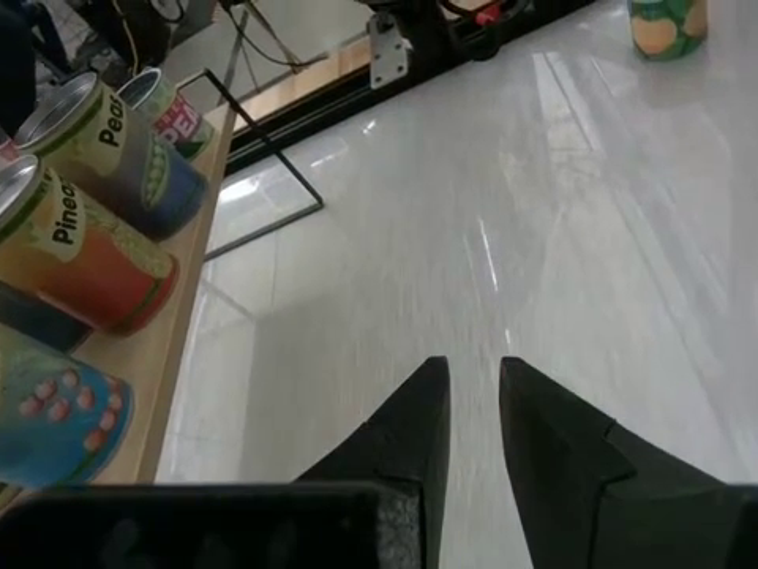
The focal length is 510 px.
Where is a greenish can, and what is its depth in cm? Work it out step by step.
Position in the image: (670, 45)
Edges: (632, 30), (706, 30)
Apparent size = 706 - 632 = 74 px
Actual size: about 6.2 cm
Depth = focal length * actual size / apparent size = 510 * 6.2 / 74 = 42.7 cm
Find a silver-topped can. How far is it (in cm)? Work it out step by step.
Position in the image: (150, 95)
Edges: (134, 77), (204, 148)
Apparent size = sqrt((204 - 134)^2 + (148 - 77)^2) = 100 px
Actual size: about 7.4 cm
Depth = focal length * actual size / apparent size = 510 * 7.4 / 100 = 37.7 cm
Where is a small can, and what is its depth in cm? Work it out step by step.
Position in the image: (32, 229)
Edges: (40, 296), (89, 197)
Apparent size = sqrt((89 - 40)^2 + (296 - 197)^2) = 110 px
Actual size: about 6.1 cm
Depth = focal length * actual size / apparent size = 510 * 6.1 / 110 = 28.3 cm
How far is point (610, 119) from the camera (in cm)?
45.0
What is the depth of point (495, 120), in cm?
51.6
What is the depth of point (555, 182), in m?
0.438
